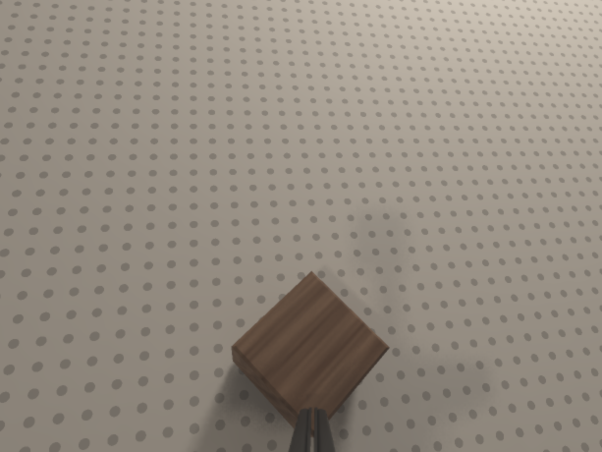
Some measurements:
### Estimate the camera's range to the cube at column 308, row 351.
6.8 inches.

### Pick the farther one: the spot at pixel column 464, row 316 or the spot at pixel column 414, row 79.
The spot at pixel column 414, row 79.

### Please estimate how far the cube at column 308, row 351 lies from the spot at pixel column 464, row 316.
4.7 inches.

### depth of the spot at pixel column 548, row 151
12.3 inches.

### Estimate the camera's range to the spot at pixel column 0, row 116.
10.2 inches.

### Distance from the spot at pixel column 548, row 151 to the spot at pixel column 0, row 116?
15.3 inches.

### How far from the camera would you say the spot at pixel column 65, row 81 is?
11.0 inches.

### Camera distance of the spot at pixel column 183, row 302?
8.9 inches.

